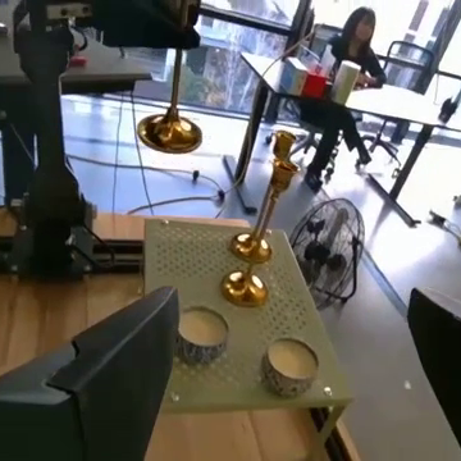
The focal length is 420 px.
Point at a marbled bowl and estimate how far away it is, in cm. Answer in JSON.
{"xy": [201, 327], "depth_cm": 45.4}
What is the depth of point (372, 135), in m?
4.250
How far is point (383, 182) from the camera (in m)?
3.745
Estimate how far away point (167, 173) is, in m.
2.880
